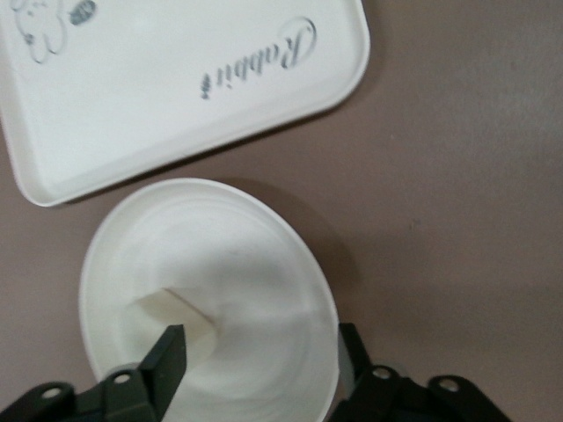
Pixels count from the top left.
Along the hand's own axes, what displacement gets it to the plate seen at <254, 263> (mm)?
Left 7 millimeters, up 21 millimeters, forward 55 millimeters.
Sideways move to line up with the bun seen at <176, 312>, please. (Unit: mm)
Left 60 millimeters.
Robot, how far forward along the gripper's pointing direction is the bun seen at <176, 312> from your fingertips (mm)?
Around 62 millimeters.
